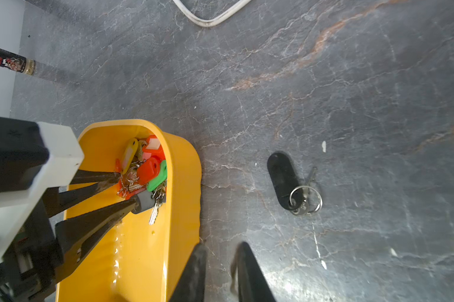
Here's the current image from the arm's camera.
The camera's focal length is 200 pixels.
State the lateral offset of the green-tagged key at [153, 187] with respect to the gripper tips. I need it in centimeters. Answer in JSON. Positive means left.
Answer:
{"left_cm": 8.2}
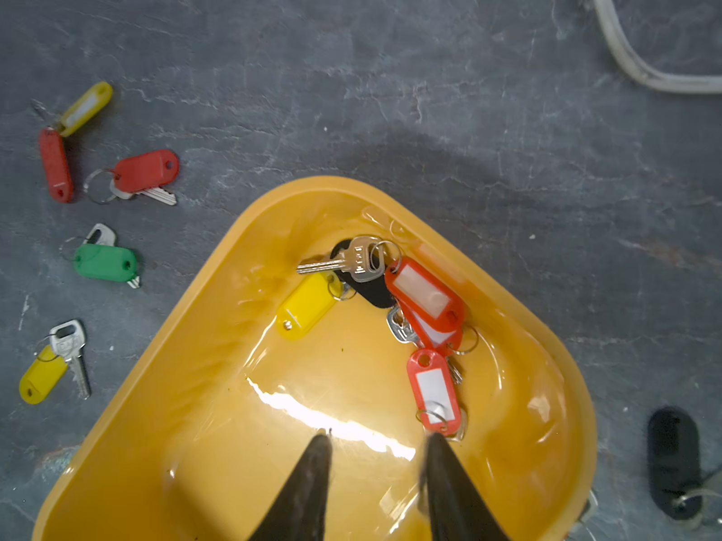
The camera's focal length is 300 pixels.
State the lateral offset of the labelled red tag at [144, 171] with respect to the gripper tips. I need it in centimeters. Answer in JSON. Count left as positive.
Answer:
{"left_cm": 16.1}
